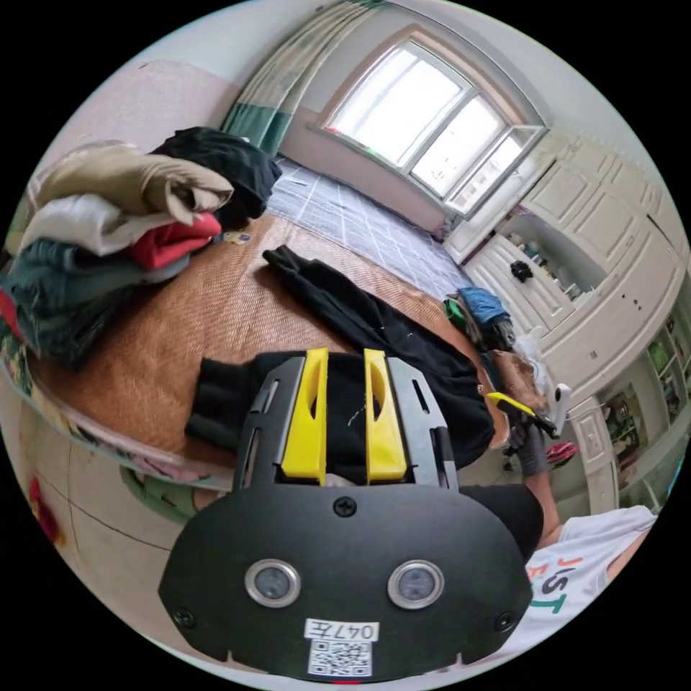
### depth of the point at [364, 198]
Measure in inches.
78.4 in.

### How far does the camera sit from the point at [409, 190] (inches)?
79.7 in.

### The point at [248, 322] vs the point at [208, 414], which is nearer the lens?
The point at [208, 414].

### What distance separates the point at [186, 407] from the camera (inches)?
8.7 in.

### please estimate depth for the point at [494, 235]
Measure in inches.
67.5 in.

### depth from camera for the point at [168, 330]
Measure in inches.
9.7 in.

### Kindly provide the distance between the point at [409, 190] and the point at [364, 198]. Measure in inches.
24.7 in.

